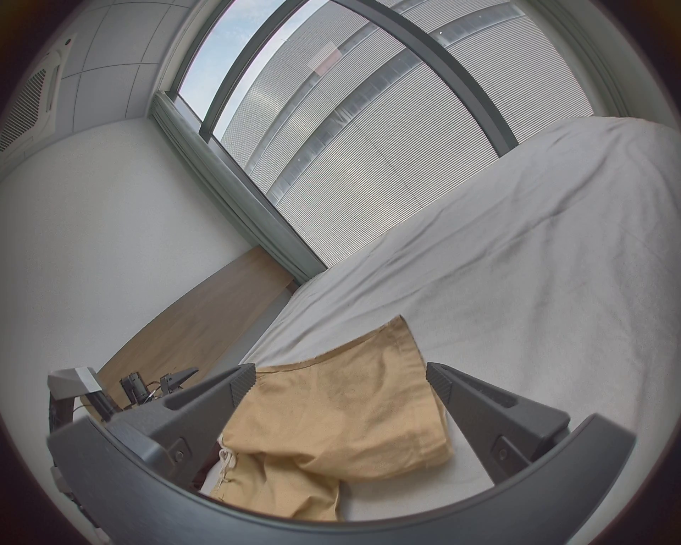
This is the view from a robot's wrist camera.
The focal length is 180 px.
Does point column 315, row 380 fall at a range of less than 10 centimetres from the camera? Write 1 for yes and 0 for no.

0

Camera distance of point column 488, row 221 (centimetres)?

33.7 centimetres

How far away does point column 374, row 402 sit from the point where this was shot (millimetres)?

191 millimetres

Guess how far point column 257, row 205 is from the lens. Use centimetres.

119.0 centimetres

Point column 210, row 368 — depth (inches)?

29.7 inches

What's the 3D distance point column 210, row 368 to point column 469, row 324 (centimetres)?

108.3 centimetres

